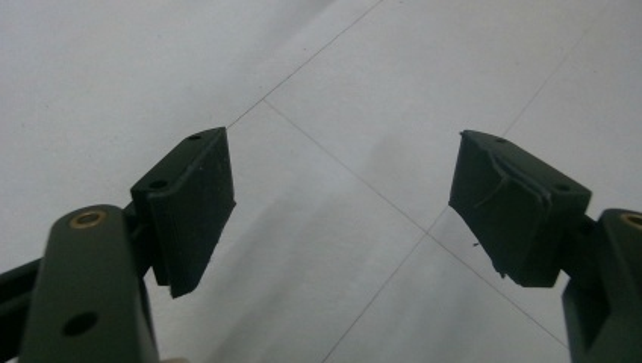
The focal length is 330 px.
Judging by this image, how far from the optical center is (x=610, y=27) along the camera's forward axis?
167mm

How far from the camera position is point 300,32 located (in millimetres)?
166

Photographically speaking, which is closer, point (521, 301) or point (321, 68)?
point (521, 301)

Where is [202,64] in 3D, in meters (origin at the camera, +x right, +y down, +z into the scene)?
(-0.058, -0.057, 0.158)

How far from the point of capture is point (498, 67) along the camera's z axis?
0.158 m

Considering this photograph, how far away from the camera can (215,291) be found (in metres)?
0.118

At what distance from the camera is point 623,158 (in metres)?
0.139

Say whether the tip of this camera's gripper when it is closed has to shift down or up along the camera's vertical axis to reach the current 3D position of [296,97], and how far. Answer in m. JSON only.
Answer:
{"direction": "up", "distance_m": 0.034}

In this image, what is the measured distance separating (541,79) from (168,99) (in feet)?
0.574

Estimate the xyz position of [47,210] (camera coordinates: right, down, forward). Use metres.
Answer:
(-0.109, 0.012, 0.130)

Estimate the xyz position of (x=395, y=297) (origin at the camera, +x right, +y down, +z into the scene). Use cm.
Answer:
(2.7, 4.2, 11.8)

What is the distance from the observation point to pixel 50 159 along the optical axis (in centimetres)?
13.9

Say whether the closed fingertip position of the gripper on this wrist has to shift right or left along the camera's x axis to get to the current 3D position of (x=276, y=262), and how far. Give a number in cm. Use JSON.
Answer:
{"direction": "left", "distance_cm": 2.1}

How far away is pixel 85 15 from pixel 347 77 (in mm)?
142

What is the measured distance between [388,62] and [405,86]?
0.62 inches

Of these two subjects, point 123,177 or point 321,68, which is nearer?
point 123,177

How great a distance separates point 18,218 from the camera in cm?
12.9

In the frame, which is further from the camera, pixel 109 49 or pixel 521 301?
pixel 109 49

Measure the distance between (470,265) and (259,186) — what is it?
0.087 m

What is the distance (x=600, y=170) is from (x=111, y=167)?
20.6 cm

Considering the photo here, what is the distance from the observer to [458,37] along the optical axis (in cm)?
16.5

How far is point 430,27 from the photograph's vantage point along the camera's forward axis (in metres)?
0.167

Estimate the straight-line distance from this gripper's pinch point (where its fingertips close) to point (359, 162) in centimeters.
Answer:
3.3

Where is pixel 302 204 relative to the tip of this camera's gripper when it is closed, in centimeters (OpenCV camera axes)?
(-1.2, 1.4, 2.3)

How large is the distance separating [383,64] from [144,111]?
0.372 feet
